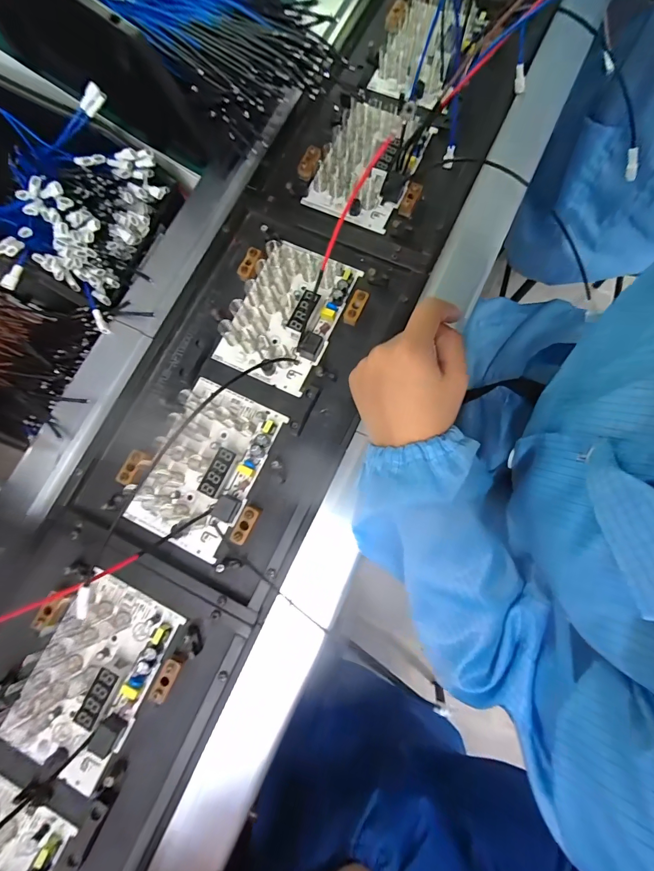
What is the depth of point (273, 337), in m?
0.325
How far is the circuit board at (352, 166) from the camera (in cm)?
36.5
